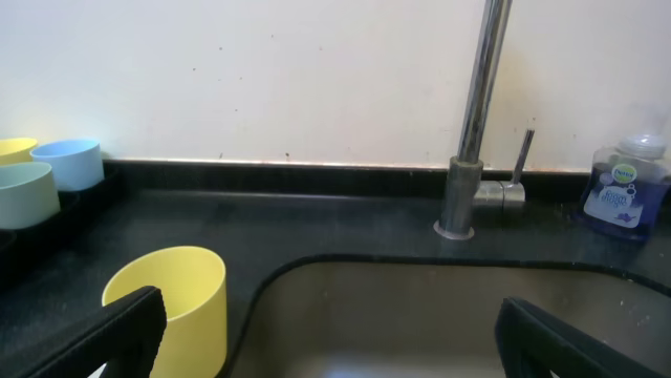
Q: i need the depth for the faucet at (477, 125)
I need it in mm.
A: 363 mm
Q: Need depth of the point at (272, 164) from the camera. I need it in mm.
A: 495 mm
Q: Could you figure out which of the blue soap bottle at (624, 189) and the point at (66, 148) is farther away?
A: the point at (66, 148)
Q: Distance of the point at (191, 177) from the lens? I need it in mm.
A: 505 mm
